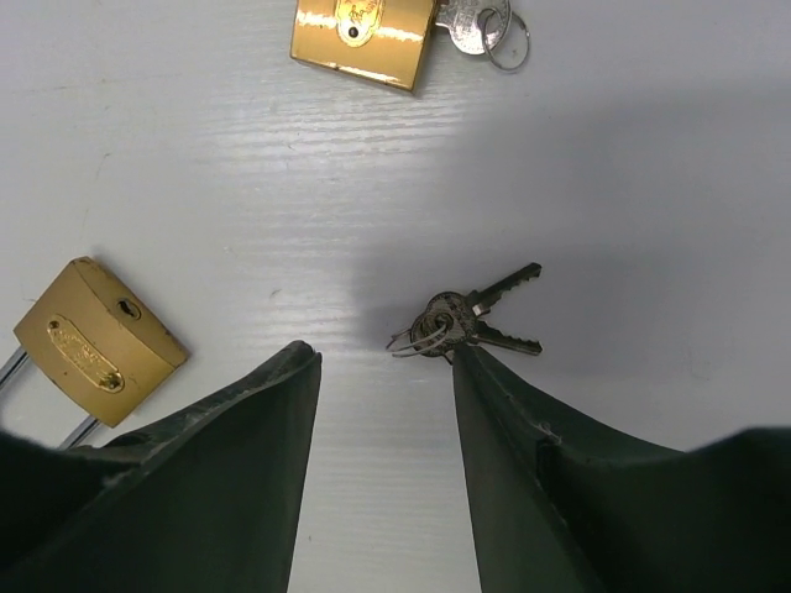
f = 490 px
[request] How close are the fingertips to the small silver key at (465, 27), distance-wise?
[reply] Approximately 10.1 cm.
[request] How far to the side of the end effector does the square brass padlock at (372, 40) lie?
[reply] Left: 0.4 cm.
